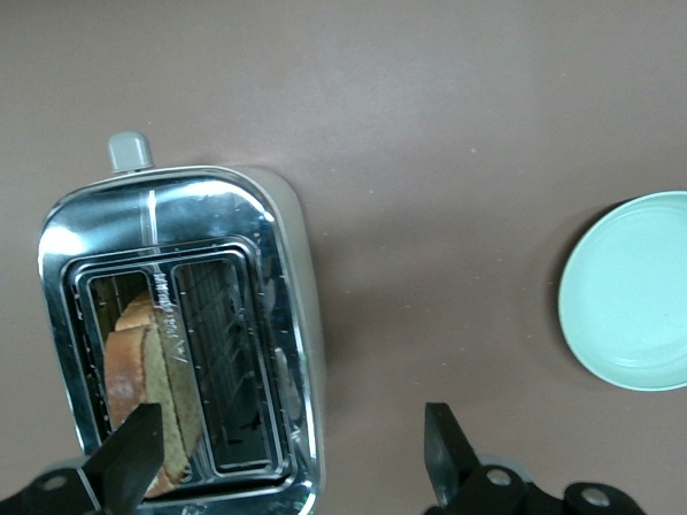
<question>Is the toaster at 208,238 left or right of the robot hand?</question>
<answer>Left.</answer>
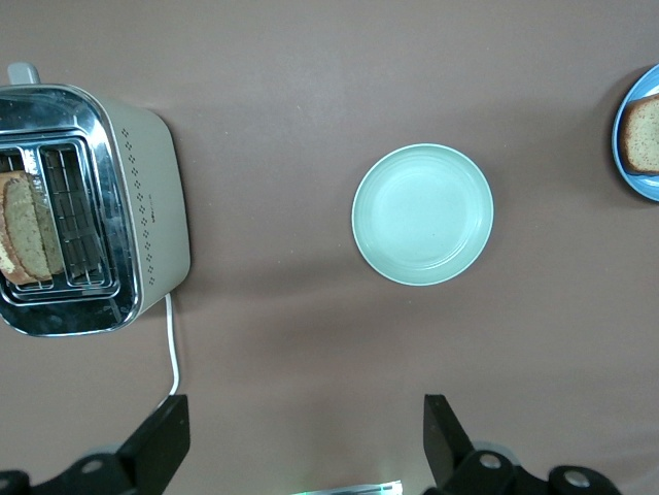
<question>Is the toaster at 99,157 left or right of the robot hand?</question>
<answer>Left.</answer>
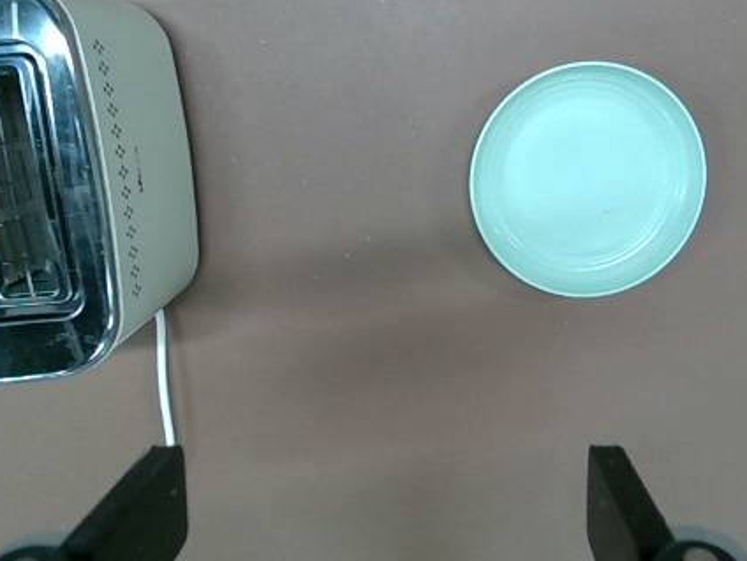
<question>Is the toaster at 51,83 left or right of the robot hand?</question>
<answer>Left.</answer>
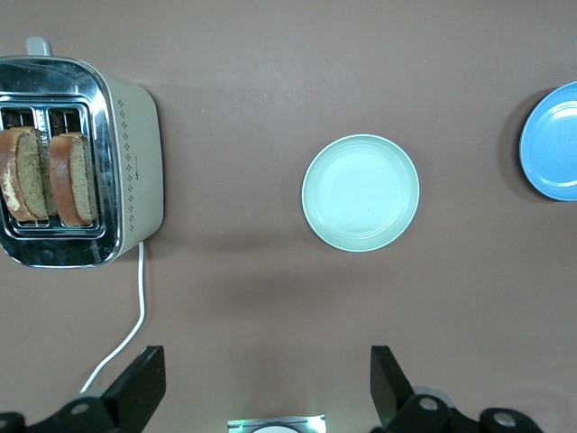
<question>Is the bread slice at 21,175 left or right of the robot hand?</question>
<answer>Left.</answer>
